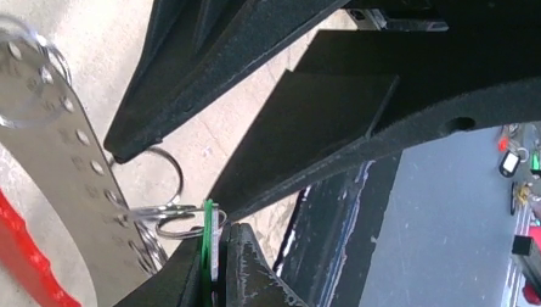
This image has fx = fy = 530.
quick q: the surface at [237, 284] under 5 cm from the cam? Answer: no
